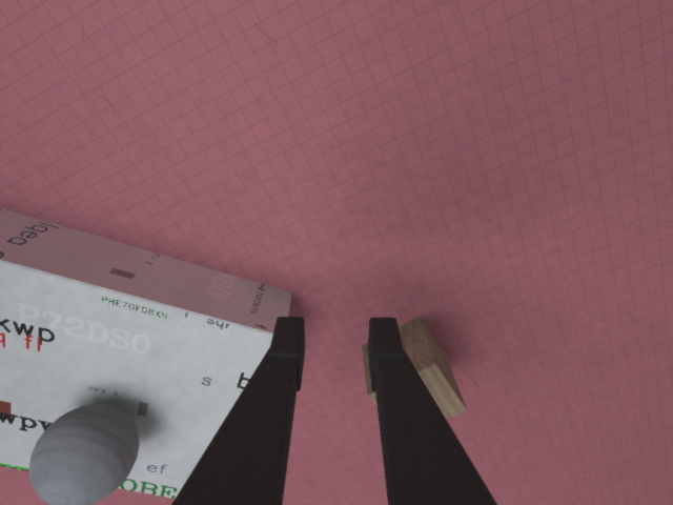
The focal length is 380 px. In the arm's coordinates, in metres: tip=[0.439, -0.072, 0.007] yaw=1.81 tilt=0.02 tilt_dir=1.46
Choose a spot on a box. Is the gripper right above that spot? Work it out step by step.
Box: at (123, 344)
Where the gripper would land: (334, 252)
Error right in the picture ≈ -0.098 m
Error up in the picture ≈ -0.027 m
Picture right, in the arm's axes = (cos(yaw), sin(yaw)) = (cos(1.81), sin(1.81)) = (-0.237, 0.972)
Picture up, in the arm's axes = (-sin(yaw), cos(yaw)) = (-0.972, -0.237)
Move = error right · picture right + error up · picture up = -0.098 · (-0.237, 0.972) + (-0.027) · (-0.972, -0.237) = (0.049, -0.089) m
Goal = tip + move = (0.439, -0.072) + (0.049, -0.089) = (0.488, -0.161) m
Distance to move = √(0.049² + (-0.089)²) = 0.102 m
Lined up (within 0.02 m)? 0.102 ≥ 0.02, so no
